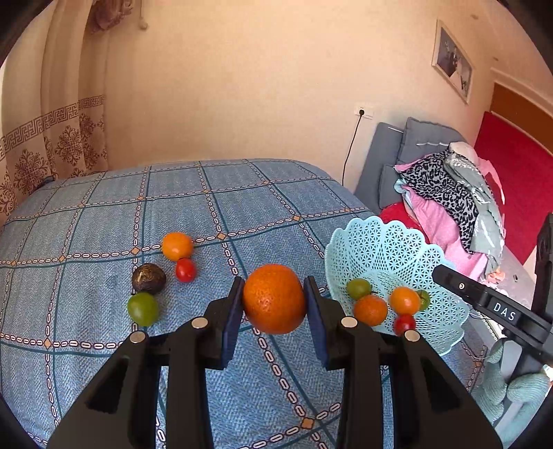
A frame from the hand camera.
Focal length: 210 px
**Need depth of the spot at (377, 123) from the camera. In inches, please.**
51.1 inches.

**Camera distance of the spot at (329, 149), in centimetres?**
131.3 centimetres.

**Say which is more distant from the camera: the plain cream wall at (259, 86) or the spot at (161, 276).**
The plain cream wall at (259, 86).

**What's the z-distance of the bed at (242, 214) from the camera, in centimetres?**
34.6 centimetres.

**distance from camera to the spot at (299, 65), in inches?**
35.6 inches.

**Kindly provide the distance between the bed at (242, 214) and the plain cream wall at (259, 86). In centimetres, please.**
91.5 centimetres.

